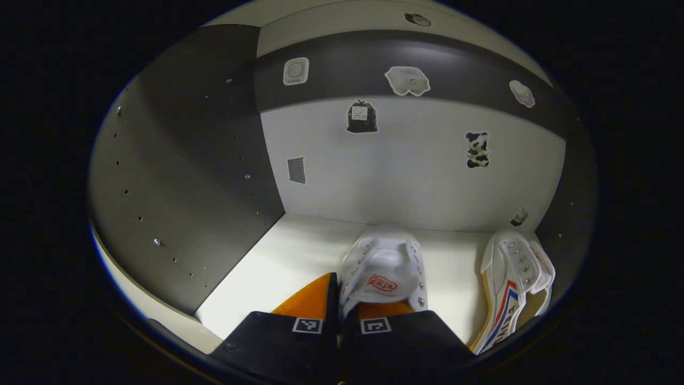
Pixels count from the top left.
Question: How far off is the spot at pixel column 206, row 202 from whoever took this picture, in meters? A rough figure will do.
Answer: It's 0.15 meters away.

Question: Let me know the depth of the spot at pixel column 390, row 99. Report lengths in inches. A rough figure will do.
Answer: Roughly 6 inches.

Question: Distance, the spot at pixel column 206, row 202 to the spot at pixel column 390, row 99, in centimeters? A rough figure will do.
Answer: My estimate is 24 centimeters.

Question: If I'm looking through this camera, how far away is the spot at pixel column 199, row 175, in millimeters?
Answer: Maybe 136 millimeters.

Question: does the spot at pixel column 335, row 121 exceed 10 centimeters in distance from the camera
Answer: Yes

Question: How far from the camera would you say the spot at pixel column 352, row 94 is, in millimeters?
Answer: The camera is 158 millimeters from the spot at pixel column 352, row 94.

